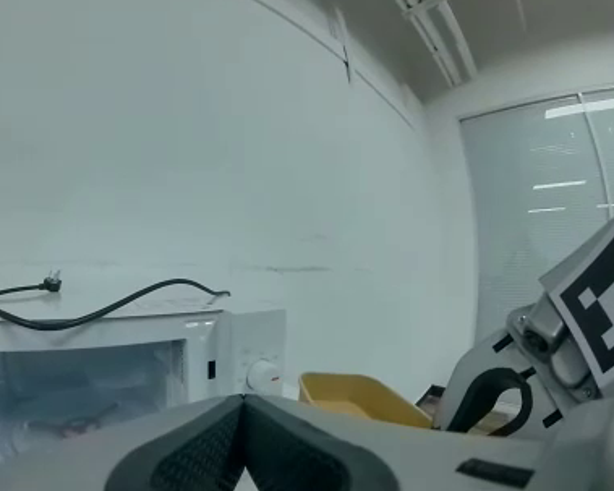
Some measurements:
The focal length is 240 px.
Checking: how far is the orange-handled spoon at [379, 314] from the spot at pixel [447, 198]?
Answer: I'd need a view that shows the orange-handled spoon, and this one doesn't.
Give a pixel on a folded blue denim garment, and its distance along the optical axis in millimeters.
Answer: I can't answer that: there isn't a folded blue denim garment in the photo.
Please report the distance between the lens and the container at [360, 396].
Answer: It's about 284 millimetres away.
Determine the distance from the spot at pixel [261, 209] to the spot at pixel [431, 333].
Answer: Close to 1843 millimetres.
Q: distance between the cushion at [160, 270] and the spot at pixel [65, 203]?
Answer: This image doesn't seem to have a cushion in it.
